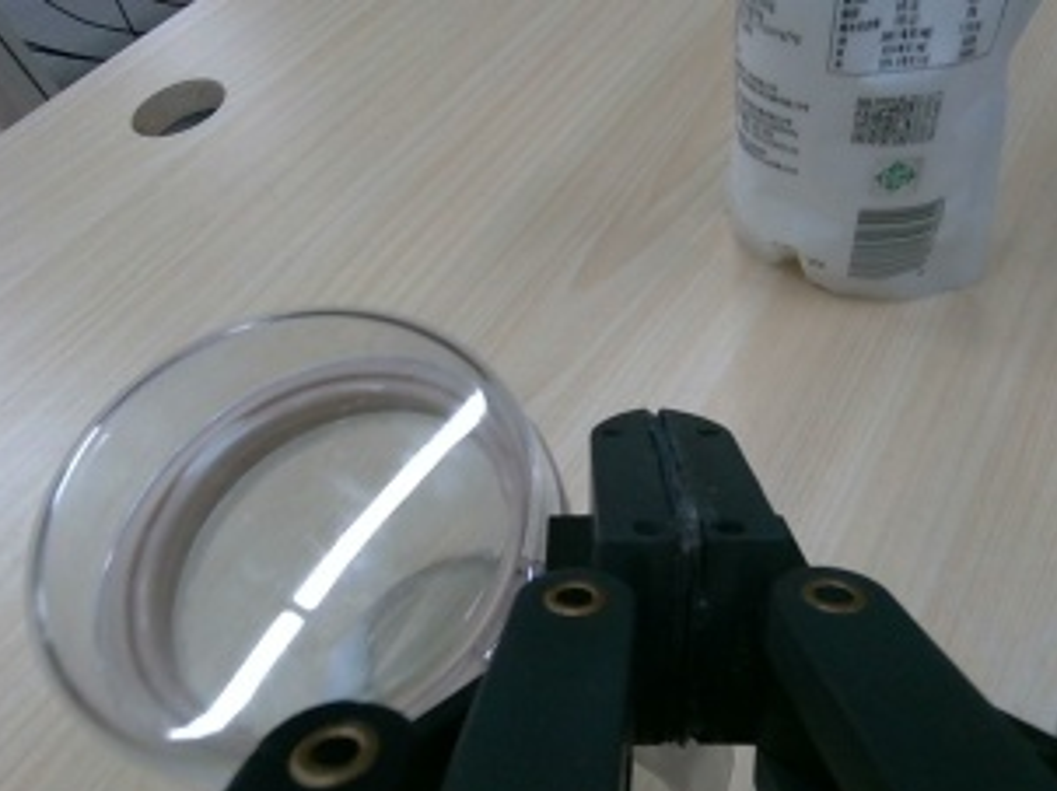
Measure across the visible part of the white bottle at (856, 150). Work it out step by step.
Actual size ≈ 7.5 cm
Endpoints: (733, 150), (1002, 150)
Apparent size = 1002 - 733 = 269 px
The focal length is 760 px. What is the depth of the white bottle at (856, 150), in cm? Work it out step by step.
Distance from the camera = focal length * actual size / apparent size = 760 * 7.5 / 269 = 21.2 cm
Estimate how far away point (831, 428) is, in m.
0.232
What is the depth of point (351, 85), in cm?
37.5
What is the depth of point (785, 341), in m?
0.253
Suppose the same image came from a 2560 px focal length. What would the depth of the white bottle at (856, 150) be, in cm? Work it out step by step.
Distance from the camera = focal length * actual size / apparent size = 2560 * 7.5 / 269 = 71.4 cm
